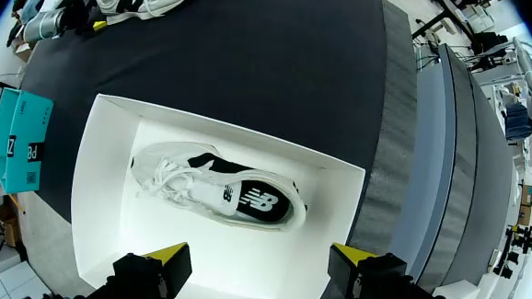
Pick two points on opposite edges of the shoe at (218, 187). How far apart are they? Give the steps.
True span ~ 8.4 cm
Edge pixels: (208, 216), (228, 161)
Span in pixels = sqrt((228 - 208)**2 + (216 - 161)**2) = 59 px
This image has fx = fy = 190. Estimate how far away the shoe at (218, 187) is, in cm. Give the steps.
Depth = focal length * true span / span in pixels = 190 * 8.4 / 59 = 27.1 cm
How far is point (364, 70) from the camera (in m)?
0.355
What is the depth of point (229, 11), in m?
0.329
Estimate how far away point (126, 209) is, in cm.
32.7
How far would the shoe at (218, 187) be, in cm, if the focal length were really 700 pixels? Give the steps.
Depth = focal length * true span / span in pixels = 700 * 8.4 / 59 = 99.7 cm
